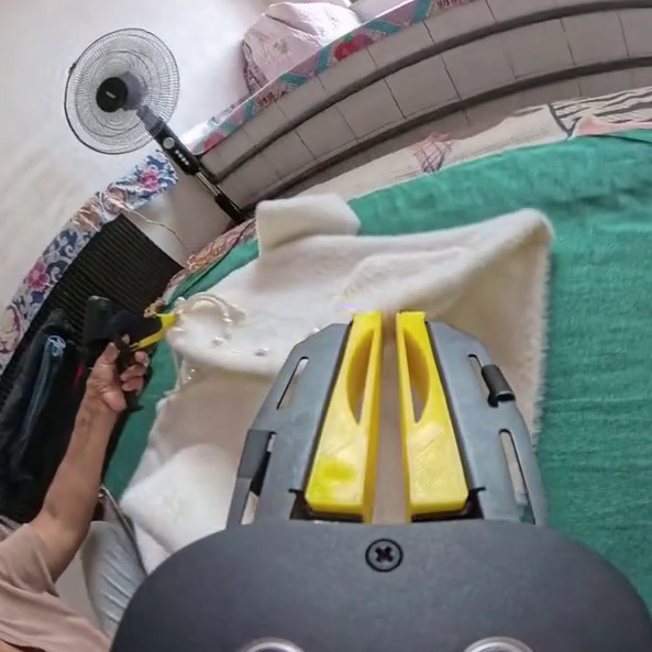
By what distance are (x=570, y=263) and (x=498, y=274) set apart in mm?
97

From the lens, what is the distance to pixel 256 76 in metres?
1.978

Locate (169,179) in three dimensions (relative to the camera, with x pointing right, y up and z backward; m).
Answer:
(-0.892, 0.780, -1.523)

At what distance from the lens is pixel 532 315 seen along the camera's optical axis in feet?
0.793

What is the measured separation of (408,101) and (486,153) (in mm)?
796

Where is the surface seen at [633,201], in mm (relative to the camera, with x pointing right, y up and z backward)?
(376, 162, -239)

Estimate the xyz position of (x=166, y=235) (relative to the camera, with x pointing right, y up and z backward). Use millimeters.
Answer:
(-861, 462, -1527)

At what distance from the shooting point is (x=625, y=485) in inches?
5.43

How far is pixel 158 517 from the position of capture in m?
0.293

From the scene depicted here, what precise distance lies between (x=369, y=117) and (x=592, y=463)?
55.78 inches

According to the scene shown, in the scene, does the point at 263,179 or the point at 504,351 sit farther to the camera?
the point at 263,179

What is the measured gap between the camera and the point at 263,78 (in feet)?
6.451

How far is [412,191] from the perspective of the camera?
529 mm

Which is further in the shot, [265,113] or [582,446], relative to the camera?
[265,113]

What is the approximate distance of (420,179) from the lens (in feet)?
1.769

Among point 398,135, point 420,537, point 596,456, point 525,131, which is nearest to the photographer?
point 420,537

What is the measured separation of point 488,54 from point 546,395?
1252 millimetres

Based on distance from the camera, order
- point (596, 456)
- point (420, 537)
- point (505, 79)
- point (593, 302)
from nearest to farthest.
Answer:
point (420, 537) → point (596, 456) → point (593, 302) → point (505, 79)

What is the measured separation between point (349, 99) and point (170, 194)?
107.0cm

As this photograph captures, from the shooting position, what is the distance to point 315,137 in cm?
132.1

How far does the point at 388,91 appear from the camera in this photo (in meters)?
1.036

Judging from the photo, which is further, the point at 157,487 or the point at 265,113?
the point at 265,113

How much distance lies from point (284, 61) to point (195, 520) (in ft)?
8.601
